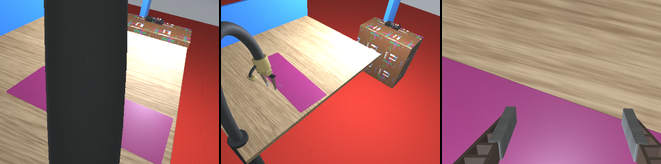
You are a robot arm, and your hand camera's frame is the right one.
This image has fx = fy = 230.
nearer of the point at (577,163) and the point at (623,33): point at (623,33)
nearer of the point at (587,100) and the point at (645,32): point at (645,32)
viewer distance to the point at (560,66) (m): 0.23
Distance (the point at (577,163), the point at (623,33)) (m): 0.16
